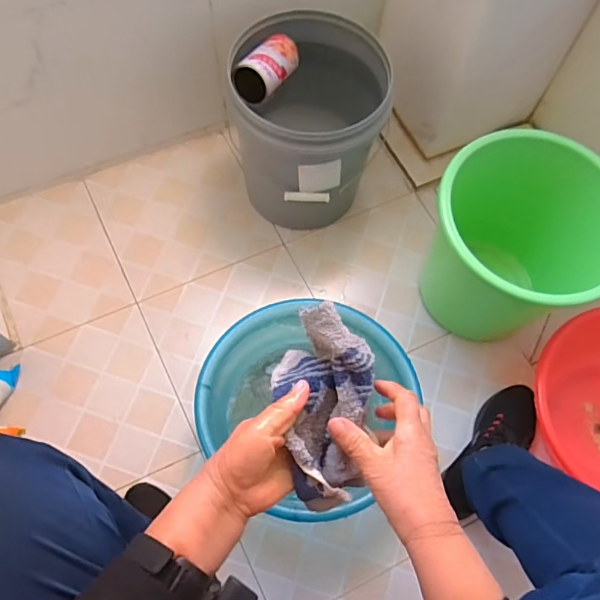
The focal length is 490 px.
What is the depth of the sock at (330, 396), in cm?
45.2
